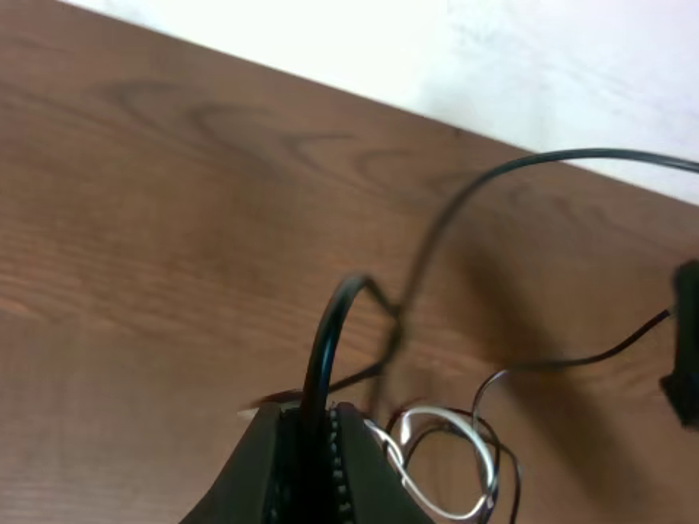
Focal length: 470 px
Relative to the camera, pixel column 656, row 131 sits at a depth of 69.8 cm.
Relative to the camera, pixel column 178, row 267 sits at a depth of 46.1 cm.
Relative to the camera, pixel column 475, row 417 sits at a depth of 55.2 cm.
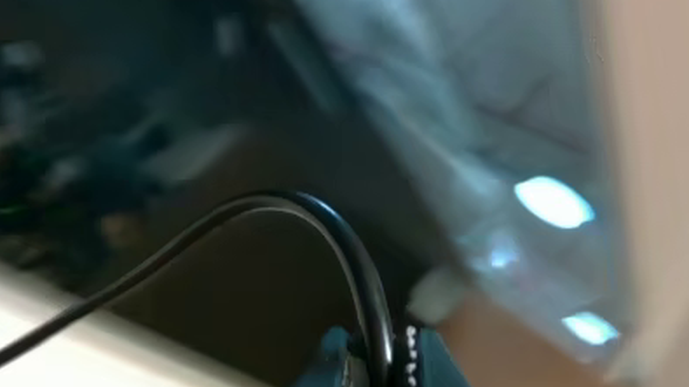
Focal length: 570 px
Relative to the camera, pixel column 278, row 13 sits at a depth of 75.4 cm.
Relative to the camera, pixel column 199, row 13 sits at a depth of 69.0 cm.
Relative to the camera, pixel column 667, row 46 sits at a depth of 120.7 cm.
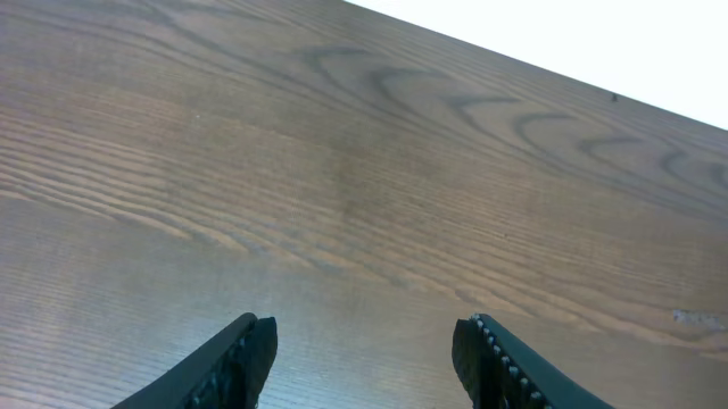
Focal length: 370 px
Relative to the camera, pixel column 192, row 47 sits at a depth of 44.2 cm.
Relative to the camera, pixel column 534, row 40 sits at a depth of 49.4 cm.
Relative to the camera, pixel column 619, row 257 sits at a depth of 49.2 cm.
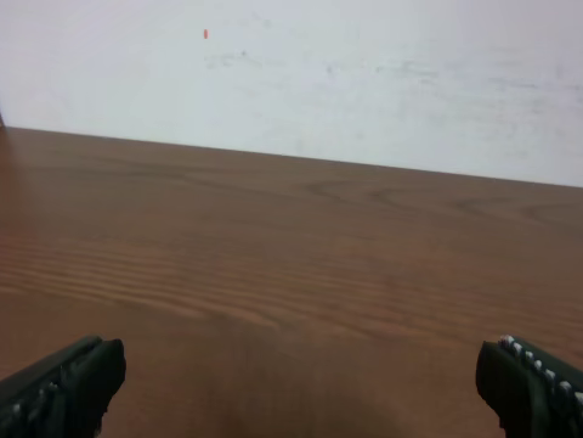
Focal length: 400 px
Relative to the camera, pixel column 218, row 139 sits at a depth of 63.1 cm.
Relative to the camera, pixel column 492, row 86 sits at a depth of 53.5 cm.
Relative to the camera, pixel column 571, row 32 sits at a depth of 48.9 cm.
